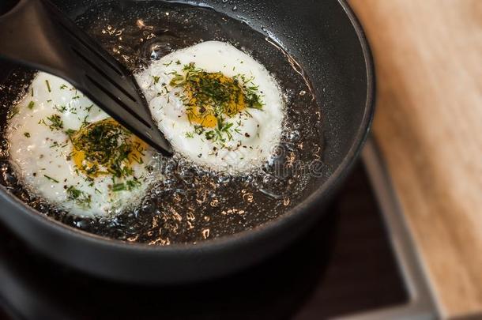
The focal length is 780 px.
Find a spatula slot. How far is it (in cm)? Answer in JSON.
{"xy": [103, 73], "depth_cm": 44.9}
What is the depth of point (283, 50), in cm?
54.1
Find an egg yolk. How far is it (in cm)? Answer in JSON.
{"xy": [106, 149], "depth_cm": 45.3}
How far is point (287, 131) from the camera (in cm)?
49.8
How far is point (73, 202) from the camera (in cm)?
44.6
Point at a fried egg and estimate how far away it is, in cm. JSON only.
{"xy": [76, 151], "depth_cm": 45.6}
